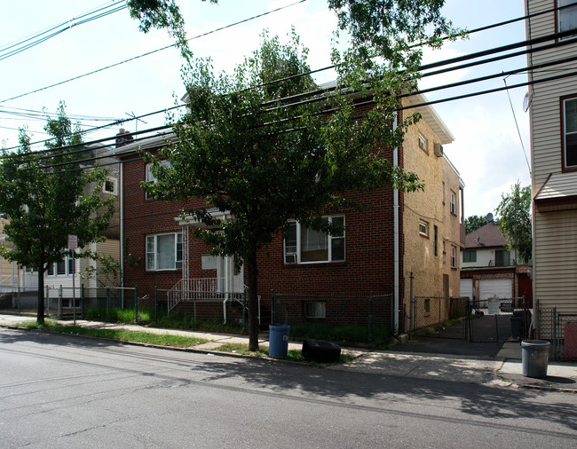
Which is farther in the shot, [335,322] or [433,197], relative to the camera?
[433,197]

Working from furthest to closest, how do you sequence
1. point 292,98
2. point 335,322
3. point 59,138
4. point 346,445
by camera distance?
point 59,138
point 335,322
point 292,98
point 346,445

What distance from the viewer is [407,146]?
53.0ft

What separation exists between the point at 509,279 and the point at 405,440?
34293mm

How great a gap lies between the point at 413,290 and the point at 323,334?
141 inches

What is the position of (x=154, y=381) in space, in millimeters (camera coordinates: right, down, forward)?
(-2404, 2819, 8617)

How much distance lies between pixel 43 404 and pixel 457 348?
10420 millimetres

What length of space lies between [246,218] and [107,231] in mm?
13583

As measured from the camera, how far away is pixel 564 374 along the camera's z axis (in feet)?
31.1

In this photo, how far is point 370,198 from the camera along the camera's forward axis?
14.9 meters

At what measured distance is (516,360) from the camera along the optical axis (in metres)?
11.2

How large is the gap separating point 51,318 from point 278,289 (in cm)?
1040

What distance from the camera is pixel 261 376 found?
9.34 meters

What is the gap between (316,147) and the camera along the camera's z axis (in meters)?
11.6

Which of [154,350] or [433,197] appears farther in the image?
[433,197]

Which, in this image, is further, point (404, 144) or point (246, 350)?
point (404, 144)

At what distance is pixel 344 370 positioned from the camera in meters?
10.2

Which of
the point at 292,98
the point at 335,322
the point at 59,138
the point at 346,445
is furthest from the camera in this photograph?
the point at 59,138

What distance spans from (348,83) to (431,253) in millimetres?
9588

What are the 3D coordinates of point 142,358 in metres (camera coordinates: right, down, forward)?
(-3.48, 3.18, 11.41)

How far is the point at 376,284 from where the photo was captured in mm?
14539

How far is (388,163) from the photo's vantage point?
12.0 m

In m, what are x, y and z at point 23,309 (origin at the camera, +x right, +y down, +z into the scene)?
(-13.00, 4.16, 23.50)
